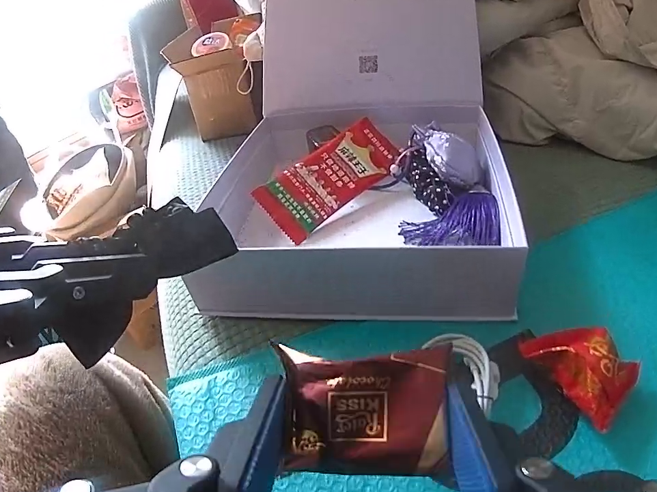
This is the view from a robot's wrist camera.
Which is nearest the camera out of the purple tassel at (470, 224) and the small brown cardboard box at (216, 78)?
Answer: the purple tassel
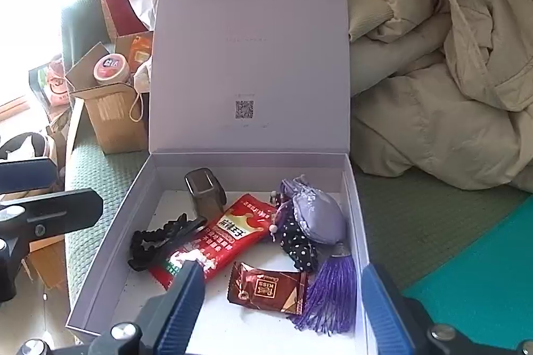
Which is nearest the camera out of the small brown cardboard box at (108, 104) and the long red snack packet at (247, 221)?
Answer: the long red snack packet
